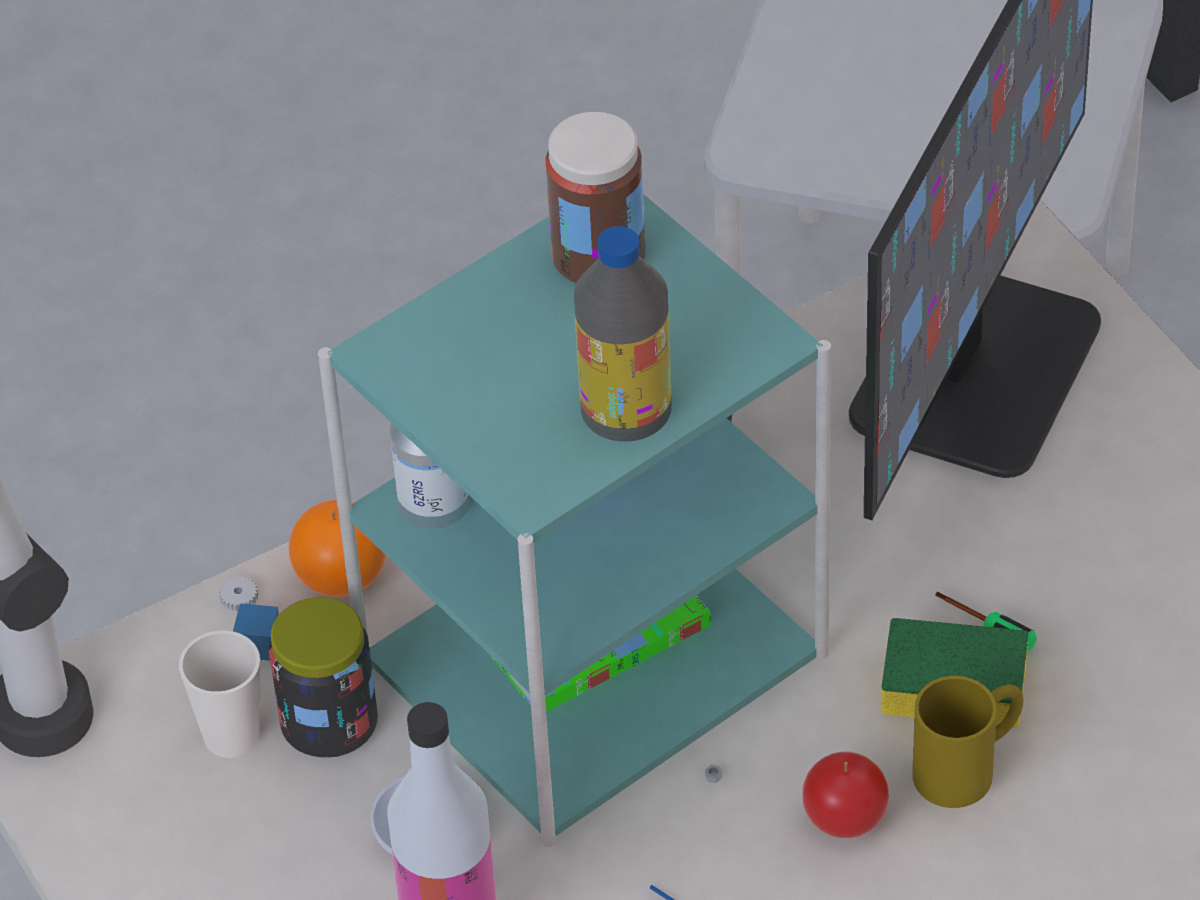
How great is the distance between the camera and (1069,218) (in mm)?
4450

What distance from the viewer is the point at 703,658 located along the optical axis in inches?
136.86

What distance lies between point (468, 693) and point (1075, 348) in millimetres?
646

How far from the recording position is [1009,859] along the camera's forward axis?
3345mm

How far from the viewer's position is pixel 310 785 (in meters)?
3.418

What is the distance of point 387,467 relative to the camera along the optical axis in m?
4.863

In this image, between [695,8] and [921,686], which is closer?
[921,686]

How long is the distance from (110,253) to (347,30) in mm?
473

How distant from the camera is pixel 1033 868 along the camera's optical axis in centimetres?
333.8

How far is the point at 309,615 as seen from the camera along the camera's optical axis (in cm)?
337.9

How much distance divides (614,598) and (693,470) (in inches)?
5.73

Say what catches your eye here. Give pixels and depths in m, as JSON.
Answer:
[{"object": "bottle", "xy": [439, 820], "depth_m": 3.131}, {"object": "monitor", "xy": [948, 253], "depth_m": 3.445}]

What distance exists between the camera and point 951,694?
132.59 inches

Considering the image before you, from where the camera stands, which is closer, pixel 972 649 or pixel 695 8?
pixel 972 649

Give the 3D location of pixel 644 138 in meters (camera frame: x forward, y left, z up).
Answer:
(5.203, -0.055, 0.388)

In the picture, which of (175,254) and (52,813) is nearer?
(52,813)

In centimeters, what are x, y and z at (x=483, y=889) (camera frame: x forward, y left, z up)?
(320.9, 9.0, -33.8)

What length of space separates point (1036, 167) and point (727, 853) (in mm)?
703
